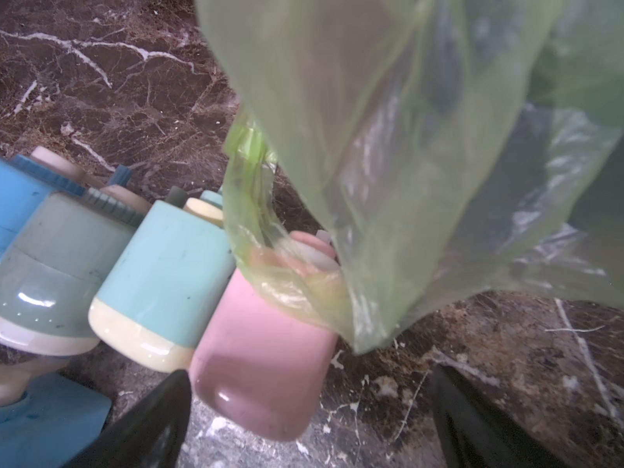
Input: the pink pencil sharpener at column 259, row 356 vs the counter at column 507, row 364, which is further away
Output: The counter.
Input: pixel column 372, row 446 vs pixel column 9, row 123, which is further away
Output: Pixel column 9, row 123.
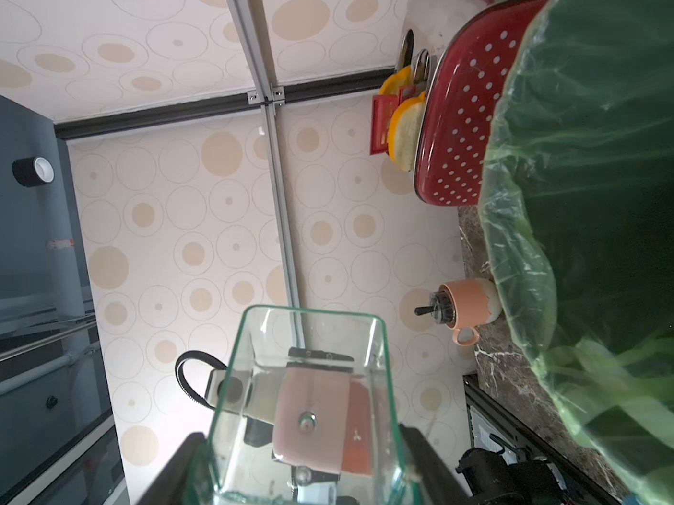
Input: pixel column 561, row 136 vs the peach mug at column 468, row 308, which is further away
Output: The peach mug at column 468, row 308.
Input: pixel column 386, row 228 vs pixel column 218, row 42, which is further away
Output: Pixel column 386, row 228.
